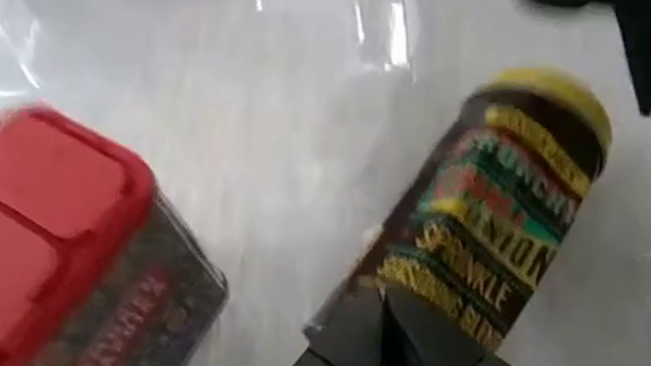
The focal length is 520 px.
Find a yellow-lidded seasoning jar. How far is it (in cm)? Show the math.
Location: (474, 230)
Edge pixels: (412, 186), (541, 276)
Span in the image = sqrt((541 - 412)**2 + (276 - 186)**2) = 157 px
Actual span ~ 4.4 cm
Distance from the camera = focal length * actual span / span in the image = 520 * 4.4 / 157 = 14.6 cm
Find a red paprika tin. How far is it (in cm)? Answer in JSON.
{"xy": [31, 302], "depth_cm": 10.4}
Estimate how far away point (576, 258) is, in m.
0.185
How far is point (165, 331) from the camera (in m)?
0.154
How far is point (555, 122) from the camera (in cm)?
14.8
